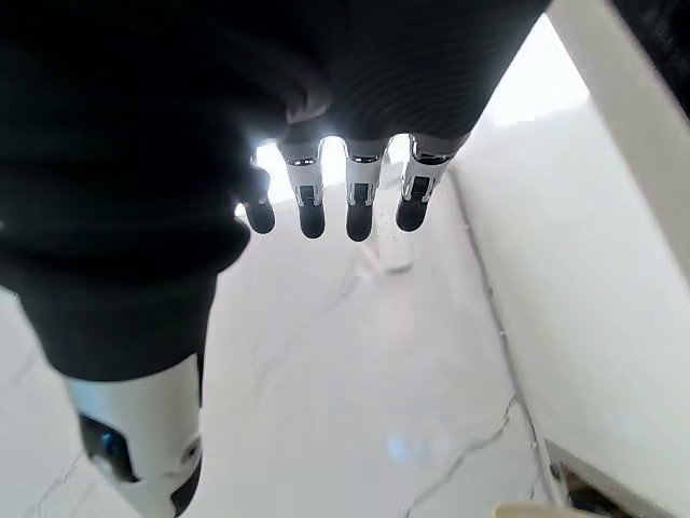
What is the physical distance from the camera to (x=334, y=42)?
0.062 meters

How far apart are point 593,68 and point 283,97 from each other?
30.6cm

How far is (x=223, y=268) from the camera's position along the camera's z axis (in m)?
0.069

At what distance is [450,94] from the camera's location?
7.6 centimetres

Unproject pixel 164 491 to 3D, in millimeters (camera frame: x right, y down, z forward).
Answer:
(-35, 46, 72)

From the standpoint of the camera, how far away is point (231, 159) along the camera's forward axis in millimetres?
61

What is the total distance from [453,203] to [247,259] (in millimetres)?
559

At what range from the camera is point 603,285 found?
0.982 feet

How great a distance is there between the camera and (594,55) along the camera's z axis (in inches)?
10.00

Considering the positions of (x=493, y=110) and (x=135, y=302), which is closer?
(x=135, y=302)

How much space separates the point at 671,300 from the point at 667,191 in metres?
0.070

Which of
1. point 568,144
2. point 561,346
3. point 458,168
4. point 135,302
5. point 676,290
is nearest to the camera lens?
point 135,302

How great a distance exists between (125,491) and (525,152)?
516mm

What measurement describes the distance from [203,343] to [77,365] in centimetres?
2.5

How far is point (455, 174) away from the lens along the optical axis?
0.808 meters

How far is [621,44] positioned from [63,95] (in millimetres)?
356

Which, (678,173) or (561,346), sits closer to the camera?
(678,173)

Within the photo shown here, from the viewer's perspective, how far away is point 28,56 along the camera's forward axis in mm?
34

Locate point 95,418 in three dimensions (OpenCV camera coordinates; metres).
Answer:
(-0.041, 0.025, 0.060)

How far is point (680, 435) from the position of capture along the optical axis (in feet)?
0.721

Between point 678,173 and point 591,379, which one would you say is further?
point 591,379

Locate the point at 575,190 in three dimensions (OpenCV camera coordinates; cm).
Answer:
(23.1, -8.0, 31.9)

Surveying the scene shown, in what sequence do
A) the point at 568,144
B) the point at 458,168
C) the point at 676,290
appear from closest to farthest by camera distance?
the point at 676,290
the point at 568,144
the point at 458,168
